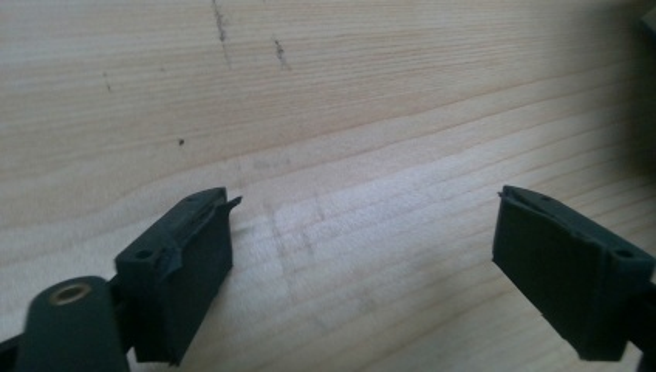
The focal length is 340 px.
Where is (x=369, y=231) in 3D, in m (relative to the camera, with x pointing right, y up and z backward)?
(0.014, -0.016, -0.116)

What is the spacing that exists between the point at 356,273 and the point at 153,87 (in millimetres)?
96

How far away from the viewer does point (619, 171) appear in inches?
5.84

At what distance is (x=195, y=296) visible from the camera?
71 mm

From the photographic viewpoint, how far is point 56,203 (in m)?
0.099

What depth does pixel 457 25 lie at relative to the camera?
0.165 metres

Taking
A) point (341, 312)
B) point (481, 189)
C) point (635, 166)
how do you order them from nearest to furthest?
point (341, 312), point (481, 189), point (635, 166)

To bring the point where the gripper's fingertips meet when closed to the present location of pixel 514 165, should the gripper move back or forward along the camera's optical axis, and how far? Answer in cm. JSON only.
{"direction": "forward", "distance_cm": 2.5}

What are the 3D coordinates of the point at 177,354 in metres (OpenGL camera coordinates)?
(-0.029, -0.032, -0.064)

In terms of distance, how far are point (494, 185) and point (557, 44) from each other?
10.1cm

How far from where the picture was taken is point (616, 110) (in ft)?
0.536

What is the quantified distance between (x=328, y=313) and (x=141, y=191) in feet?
0.230

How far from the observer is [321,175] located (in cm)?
12.0

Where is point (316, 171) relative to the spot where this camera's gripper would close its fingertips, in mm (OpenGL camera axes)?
(-14, 13, -7)

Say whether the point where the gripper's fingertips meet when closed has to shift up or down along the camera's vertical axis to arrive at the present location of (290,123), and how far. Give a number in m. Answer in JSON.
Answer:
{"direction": "up", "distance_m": 0.031}

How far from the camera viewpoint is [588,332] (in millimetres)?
65

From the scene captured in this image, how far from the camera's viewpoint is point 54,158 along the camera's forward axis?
10.4cm

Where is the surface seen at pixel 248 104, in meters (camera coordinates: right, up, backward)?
(-0.030, 0.030, -0.125)

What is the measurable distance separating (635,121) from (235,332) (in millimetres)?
203

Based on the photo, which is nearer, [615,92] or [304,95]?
[304,95]

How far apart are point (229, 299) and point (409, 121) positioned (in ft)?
0.308

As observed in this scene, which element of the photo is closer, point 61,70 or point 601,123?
point 61,70

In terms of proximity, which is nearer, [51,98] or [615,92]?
[51,98]

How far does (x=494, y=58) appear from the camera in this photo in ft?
0.528

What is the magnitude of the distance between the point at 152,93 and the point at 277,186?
5.6 centimetres

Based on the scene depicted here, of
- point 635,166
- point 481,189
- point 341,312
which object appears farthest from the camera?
point 635,166

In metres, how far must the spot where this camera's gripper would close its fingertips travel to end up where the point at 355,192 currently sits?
0.008
